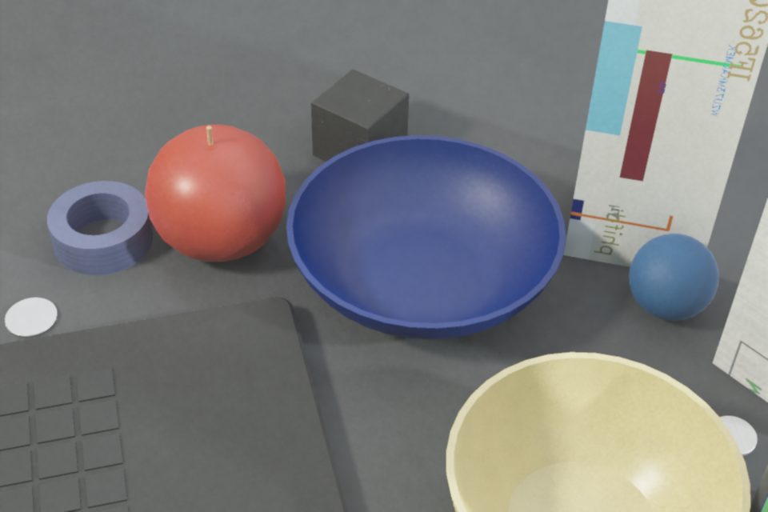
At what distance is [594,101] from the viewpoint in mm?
543

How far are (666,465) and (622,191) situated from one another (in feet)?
0.464

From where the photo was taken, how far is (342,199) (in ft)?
2.023

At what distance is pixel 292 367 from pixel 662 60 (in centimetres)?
21.7

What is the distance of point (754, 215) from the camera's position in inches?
25.19

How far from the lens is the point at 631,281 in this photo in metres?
0.573

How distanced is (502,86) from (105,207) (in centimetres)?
25.2

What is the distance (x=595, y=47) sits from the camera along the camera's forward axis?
74.9cm

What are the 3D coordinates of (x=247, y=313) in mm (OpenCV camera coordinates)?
(-66, 28, 567)

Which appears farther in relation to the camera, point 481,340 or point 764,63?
point 764,63

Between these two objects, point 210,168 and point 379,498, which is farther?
point 210,168

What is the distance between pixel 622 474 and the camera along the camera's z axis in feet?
1.680

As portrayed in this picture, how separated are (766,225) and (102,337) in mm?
304

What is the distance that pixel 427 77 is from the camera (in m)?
0.724

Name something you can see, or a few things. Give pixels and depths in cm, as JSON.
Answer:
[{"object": "ball", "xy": [674, 277], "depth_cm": 55.5}, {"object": "coin", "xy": [31, 318], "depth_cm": 57.5}]

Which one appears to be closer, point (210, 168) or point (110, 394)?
point (110, 394)

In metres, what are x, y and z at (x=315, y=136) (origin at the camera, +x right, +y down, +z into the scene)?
(-0.038, -0.067, 0.656)

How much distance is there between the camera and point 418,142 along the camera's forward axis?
0.625m
